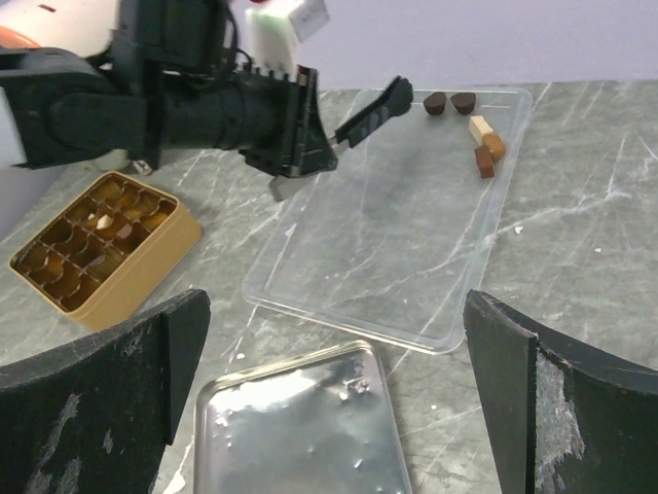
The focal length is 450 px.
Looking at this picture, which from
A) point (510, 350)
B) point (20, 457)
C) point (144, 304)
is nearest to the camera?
point (20, 457)

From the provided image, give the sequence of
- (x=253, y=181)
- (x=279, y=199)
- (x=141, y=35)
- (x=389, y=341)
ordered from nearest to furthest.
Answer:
(x=141, y=35) → (x=389, y=341) → (x=279, y=199) → (x=253, y=181)

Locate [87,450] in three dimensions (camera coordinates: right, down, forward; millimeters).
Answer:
(-45, 38, 85)

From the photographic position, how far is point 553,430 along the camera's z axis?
3.21 inches

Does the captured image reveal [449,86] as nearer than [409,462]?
No

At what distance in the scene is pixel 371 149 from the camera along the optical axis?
599 millimetres

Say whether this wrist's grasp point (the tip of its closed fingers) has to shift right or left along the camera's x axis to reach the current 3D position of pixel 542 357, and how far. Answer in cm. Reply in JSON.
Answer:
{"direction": "right", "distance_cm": 4.0}

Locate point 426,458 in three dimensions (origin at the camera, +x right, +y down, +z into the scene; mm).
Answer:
(78, 169, 353)

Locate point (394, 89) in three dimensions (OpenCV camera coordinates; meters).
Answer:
(0.076, -0.184, 0.514)

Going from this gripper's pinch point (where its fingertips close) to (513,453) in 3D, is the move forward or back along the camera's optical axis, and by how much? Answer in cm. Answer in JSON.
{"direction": "back", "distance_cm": 4.8}

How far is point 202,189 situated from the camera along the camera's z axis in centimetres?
65.6

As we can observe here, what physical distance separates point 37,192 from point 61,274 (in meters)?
0.318

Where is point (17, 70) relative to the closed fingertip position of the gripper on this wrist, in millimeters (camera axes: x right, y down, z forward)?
(-183, -121, 118)

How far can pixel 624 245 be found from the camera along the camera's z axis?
0.408 meters

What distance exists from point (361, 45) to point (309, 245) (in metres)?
0.316

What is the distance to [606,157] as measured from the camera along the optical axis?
475mm

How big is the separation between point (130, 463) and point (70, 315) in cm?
46.0

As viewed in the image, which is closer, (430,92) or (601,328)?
(601,328)

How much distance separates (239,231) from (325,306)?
17.7cm

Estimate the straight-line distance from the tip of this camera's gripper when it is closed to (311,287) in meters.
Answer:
0.343

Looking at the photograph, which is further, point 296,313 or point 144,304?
point 144,304

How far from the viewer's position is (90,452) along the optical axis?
8.6cm

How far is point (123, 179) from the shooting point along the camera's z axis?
0.630 meters

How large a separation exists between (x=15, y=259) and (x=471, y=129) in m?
0.604

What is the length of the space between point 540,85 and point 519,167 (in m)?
0.155

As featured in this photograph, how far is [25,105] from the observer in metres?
0.266

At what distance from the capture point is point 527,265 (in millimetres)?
428
